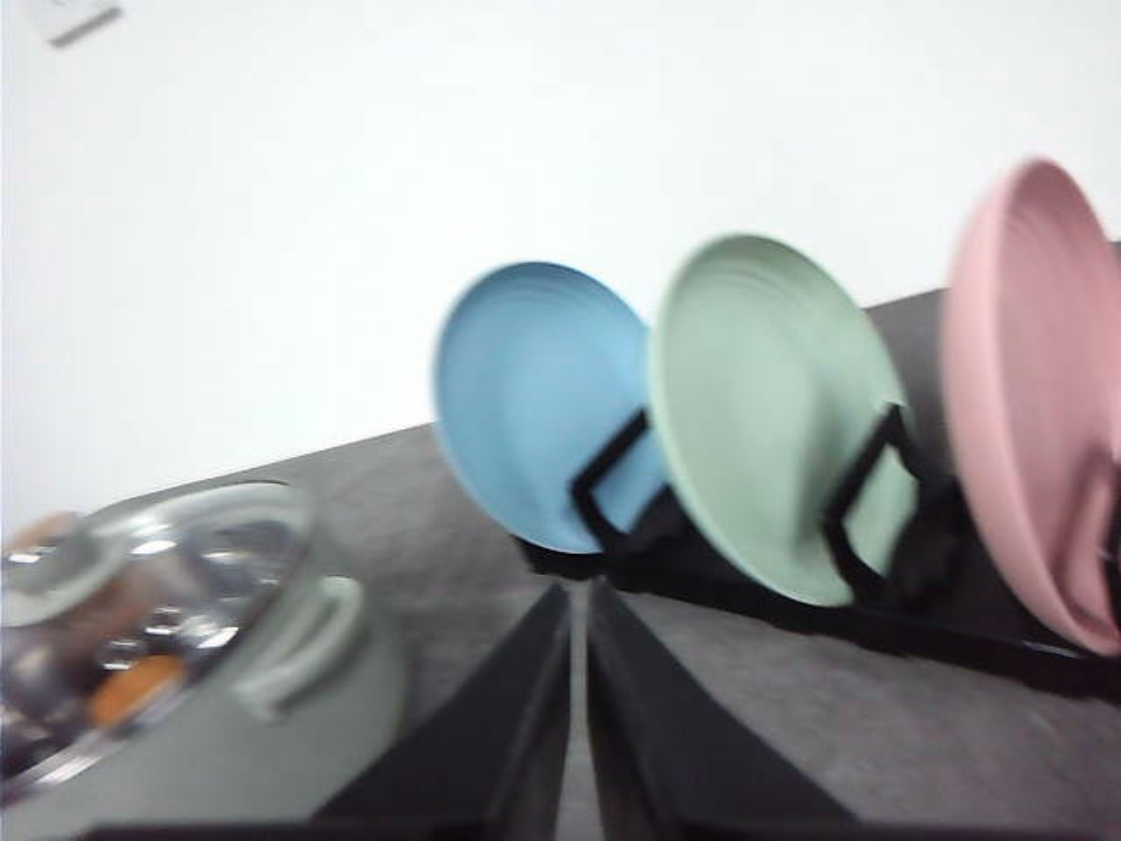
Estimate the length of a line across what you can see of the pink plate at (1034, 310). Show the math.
True size ≈ 16.9 cm
Edges: (1031, 162), (1031, 608)
Apparent size = 608 - 162 = 446 px
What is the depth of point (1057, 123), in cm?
63.0
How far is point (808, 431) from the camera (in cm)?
45.8
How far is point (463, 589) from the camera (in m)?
0.57
